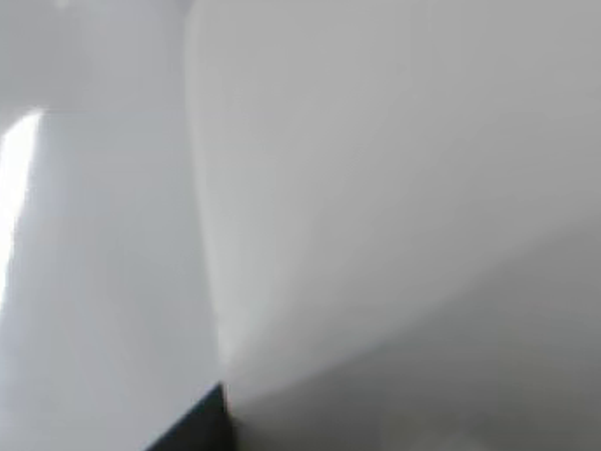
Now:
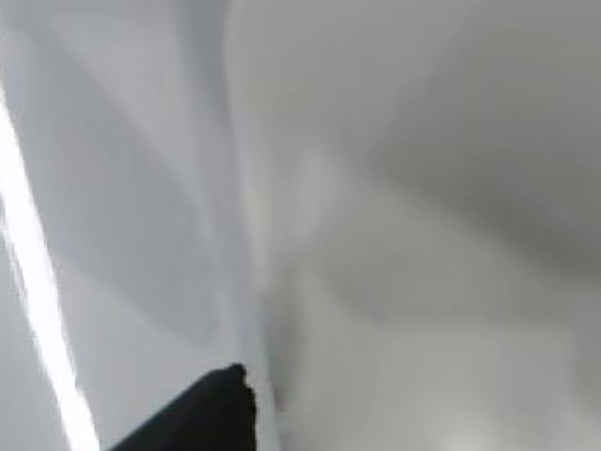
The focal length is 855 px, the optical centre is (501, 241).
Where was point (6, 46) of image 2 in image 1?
out of view
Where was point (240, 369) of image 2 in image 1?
on the gripper
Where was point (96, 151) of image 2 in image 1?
out of view
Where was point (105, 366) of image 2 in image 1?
out of view
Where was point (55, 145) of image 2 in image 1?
out of view
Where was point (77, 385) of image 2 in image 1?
out of view
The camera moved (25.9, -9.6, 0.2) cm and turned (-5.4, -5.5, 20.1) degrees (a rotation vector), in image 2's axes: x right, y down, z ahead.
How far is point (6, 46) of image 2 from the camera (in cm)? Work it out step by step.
Match in image 1: out of view, so can't triangulate
Estimated depth ≈ 11.6 cm
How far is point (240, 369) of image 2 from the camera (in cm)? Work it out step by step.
Match in image 1: it moves with the camera, so can't triangulate
Estimated depth ≈ 11.5 cm
